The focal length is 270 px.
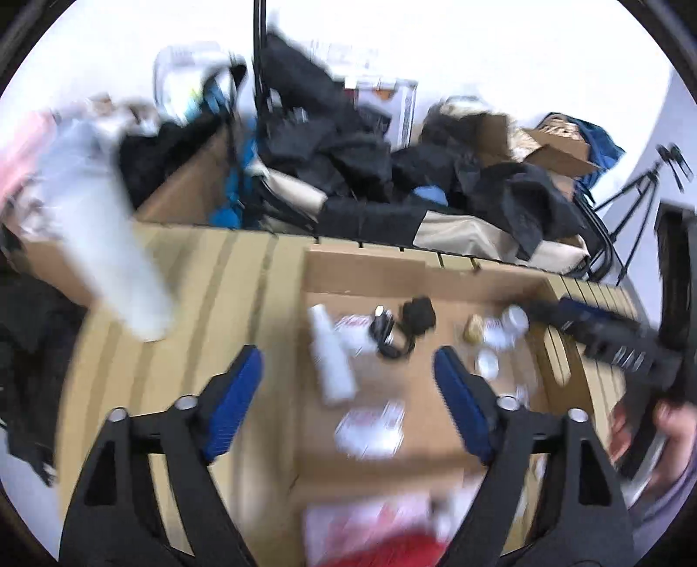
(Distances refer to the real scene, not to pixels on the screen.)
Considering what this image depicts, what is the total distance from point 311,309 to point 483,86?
79.0 cm

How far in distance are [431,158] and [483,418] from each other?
0.590 meters

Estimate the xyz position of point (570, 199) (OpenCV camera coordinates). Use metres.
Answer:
(0.555, -0.196, 0.471)

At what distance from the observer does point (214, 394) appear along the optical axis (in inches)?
2.81

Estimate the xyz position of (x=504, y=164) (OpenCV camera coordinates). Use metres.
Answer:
(0.291, -0.212, 0.400)

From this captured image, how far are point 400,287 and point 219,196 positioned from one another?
0.481 metres

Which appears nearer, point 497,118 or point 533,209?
point 533,209

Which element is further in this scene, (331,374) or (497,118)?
(497,118)

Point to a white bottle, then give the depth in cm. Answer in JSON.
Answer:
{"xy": [329, 358], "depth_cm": 22.0}

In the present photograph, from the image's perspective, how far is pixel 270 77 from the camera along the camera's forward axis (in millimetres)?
409

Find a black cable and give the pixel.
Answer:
(392, 334)

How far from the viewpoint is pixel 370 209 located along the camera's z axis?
1.297 ft

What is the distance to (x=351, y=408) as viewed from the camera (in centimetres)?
21.7

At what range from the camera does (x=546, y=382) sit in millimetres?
243

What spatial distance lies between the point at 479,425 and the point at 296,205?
40.5 centimetres

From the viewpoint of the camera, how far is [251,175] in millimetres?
399

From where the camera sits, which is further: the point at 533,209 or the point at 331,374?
the point at 533,209

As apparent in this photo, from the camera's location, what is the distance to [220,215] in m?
0.537

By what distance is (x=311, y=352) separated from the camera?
24.5 centimetres

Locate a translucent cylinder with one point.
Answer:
[105, 249]
